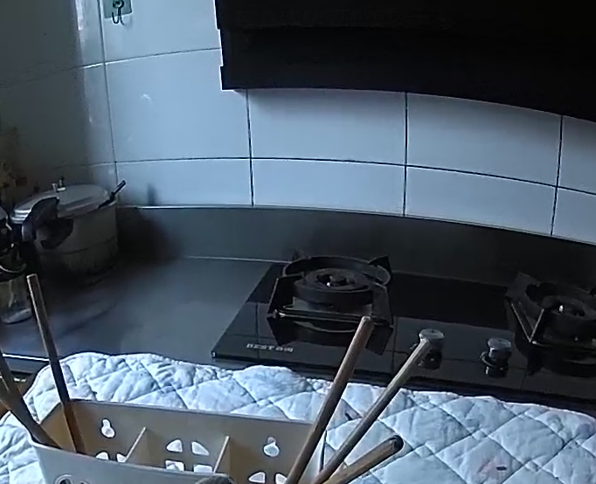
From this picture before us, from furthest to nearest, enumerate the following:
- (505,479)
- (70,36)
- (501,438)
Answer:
(70,36) → (501,438) → (505,479)

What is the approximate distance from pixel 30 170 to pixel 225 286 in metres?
0.65

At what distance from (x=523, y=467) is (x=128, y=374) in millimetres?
500

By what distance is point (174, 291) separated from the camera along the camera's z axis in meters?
1.02

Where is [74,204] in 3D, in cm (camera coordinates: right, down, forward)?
(-44.9, -9.3, 104.8)

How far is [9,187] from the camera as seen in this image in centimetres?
117.2

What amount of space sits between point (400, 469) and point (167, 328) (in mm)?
496

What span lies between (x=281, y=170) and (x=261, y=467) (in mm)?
876

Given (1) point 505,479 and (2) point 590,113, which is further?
(2) point 590,113

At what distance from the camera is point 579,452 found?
52.3 cm

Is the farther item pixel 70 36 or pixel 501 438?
pixel 70 36

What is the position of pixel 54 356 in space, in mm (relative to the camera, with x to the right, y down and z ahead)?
(-174, 77, 352)

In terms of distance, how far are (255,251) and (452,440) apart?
0.73 m

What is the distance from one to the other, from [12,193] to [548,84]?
1.19 meters

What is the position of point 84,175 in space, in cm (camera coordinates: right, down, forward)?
(-50.9, -18.4, 125.3)

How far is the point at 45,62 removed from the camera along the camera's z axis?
1.18m

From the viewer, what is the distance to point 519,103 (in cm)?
97.1

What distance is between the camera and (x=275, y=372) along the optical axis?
665mm

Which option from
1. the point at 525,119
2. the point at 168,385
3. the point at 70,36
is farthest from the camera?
the point at 70,36

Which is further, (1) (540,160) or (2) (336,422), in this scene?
(1) (540,160)

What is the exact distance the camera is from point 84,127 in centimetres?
121.5

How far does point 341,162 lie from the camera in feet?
3.74

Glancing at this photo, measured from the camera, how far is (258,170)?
3.872ft
